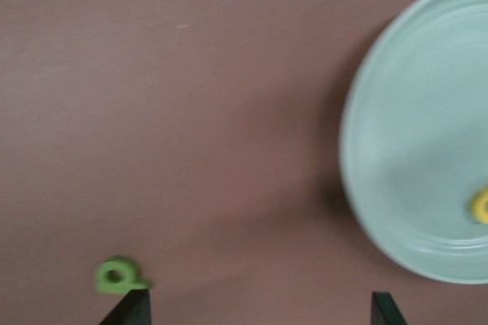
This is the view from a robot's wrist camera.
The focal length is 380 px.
To have my jaws aim straight at the green plate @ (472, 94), which way in my camera view: up or down? Answer in a sentence.
Move up in the image.
How far must the arm move sideways so the gripper is aligned with the green plate, in centimeters? No need to be exact. Tell me briefly.
13cm right.
Advance the TCP 6cm along its approach direction: would it remain short of the green plate?
Yes.
